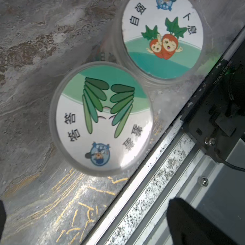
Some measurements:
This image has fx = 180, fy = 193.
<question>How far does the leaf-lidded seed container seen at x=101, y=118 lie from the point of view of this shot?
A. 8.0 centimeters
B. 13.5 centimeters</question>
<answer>B</answer>
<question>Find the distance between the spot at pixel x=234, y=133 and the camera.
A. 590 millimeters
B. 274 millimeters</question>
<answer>B</answer>
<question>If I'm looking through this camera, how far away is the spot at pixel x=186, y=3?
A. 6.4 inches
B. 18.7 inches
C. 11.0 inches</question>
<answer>A</answer>
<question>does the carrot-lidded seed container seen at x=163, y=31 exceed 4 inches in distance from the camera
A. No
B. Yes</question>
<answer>B</answer>
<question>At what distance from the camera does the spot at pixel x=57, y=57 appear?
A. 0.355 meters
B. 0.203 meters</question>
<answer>B</answer>
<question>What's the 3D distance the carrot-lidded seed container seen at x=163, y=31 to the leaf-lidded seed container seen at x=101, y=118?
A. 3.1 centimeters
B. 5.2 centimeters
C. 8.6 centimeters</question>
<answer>C</answer>
